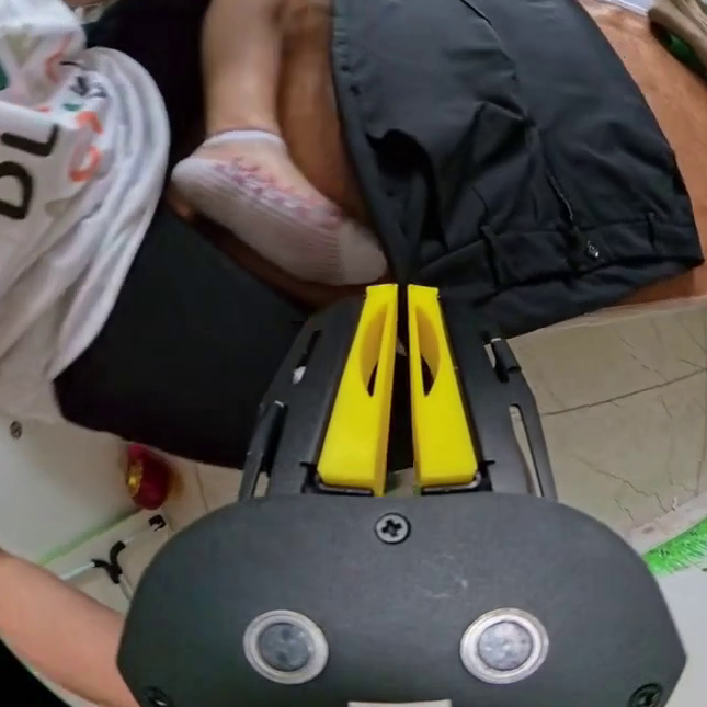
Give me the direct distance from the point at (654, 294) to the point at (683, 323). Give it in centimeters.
75.6 cm

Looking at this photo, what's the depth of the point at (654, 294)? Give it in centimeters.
25.1 cm

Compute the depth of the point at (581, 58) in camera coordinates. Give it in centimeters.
19.1 cm

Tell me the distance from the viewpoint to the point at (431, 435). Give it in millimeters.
71 mm

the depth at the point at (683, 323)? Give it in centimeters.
60.4 cm

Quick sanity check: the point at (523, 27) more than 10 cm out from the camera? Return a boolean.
true

